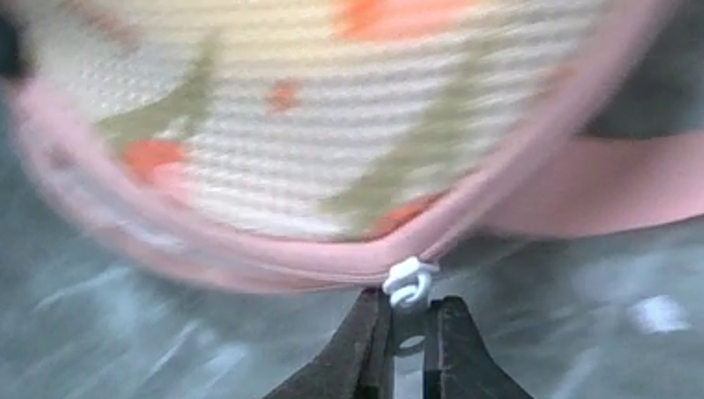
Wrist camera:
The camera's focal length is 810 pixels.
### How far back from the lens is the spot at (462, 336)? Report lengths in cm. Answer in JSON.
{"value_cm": 11.5}

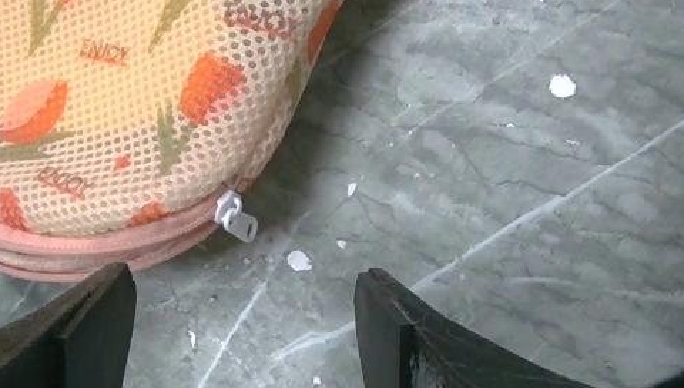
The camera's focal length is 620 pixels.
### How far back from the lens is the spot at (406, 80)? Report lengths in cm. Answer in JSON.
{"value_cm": 20.0}

